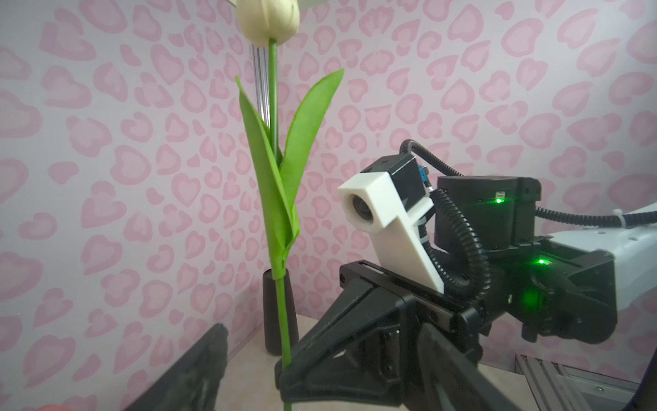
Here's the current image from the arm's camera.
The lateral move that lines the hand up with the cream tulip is 25 millimeters left.
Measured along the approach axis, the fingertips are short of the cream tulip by 88 millimeters.
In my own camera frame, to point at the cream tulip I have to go up.
